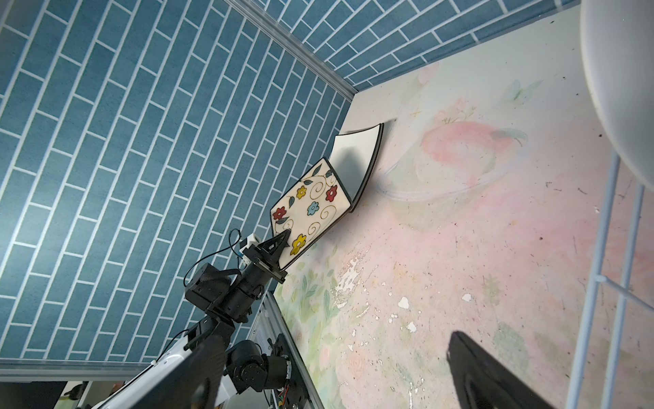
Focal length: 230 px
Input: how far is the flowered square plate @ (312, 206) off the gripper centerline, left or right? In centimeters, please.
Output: 4.4 to the left
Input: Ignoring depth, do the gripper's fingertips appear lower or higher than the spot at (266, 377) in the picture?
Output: higher
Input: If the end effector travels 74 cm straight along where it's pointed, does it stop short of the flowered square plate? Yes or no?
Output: no
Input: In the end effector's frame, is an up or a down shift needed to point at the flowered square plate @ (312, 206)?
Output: down
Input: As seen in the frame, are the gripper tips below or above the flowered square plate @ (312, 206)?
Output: below
